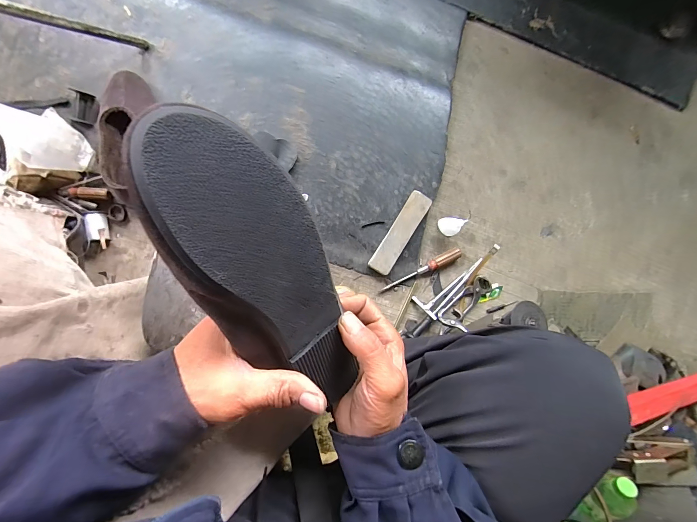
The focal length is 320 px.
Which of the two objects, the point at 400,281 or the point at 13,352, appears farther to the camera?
the point at 400,281

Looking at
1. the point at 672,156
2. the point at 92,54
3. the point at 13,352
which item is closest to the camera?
the point at 13,352

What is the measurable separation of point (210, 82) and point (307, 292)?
0.564 metres

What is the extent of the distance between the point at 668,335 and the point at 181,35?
1142mm

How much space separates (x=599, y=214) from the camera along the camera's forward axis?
0.698m

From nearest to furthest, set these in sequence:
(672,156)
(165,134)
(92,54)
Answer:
(165,134), (92,54), (672,156)

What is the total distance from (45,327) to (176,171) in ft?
0.585

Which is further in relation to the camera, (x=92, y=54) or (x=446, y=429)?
(x=92, y=54)

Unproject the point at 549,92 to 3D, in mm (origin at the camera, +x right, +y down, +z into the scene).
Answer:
(442, -372, 694)

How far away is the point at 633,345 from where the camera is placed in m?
0.648

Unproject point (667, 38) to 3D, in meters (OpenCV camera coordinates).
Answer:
(0.670, -0.468, 0.662)

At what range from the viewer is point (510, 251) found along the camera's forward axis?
0.700 meters

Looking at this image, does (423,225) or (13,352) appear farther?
(423,225)

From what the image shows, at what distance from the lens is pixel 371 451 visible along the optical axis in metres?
0.244

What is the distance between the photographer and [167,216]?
15.1 cm

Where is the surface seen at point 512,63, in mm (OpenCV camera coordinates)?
(352, -425, 678)

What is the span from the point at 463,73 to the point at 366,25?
227mm

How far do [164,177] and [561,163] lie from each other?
804mm

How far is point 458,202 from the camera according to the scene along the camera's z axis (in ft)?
2.252

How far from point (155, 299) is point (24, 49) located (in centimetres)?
61.6

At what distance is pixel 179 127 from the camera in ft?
0.489

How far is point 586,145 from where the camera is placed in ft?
2.297

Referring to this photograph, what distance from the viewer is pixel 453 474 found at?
250 millimetres
